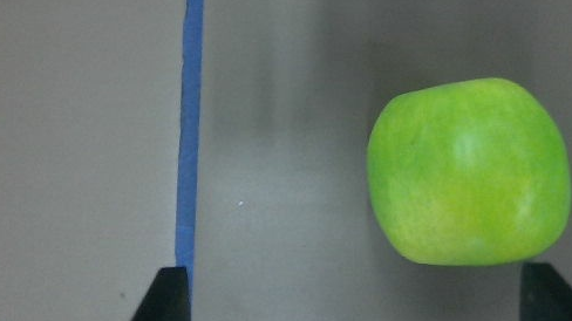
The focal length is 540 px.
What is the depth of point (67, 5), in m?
0.274
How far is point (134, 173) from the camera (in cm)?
27.5
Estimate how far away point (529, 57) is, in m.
0.271
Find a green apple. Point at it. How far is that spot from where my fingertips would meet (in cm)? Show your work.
Where the fingertips would meet: at (351, 276), depth ≈ 16.0 cm
Green apple: at (471, 170), depth ≈ 19.7 cm
Forward = object depth - fingertip depth = 19.7 - 16.0 = 3.7 cm
Right of the fingertips ≈ 4.6 cm
Down from the fingertips ≈ -2.5 cm
Total distance = √(forward² + right² + down²) = √(3.7² + 4.6² + (-2.5)²) = 6.4 cm
